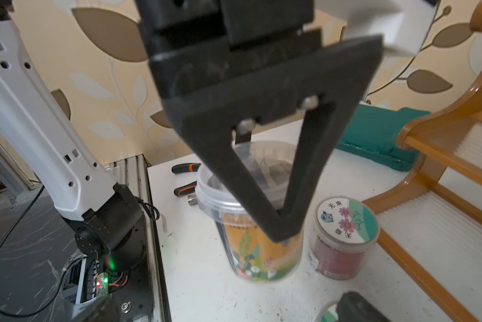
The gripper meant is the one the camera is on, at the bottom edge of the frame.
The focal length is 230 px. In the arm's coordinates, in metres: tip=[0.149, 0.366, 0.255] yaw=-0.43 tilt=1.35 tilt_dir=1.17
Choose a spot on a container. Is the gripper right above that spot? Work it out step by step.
Container: pixel (345, 222)
Going straight down, the gripper lands: below the image
Error right in the image ≈ 0.148 m
Error up in the image ≈ 0.165 m
Image right, in the arm's axes = (cos(yaw), sin(yaw)) = (cos(-0.43), sin(-0.43)) = (0.909, -0.417)
Image up, in the arm's axes = (-sin(yaw), cos(yaw)) = (0.417, 0.909)
Move = error right * image right + error up * image up = 0.148 * (0.909, -0.417) + 0.165 * (0.417, 0.909) = (0.203, 0.088) m
Target = tip + move = (0.149, 0.366) + (0.203, 0.088) = (0.352, 0.454) m
Distance to move = sqrt(0.203^2 + 0.088^2) = 0.221 m
Lined up (within 0.02 m)? 0.221 >= 0.02, so no
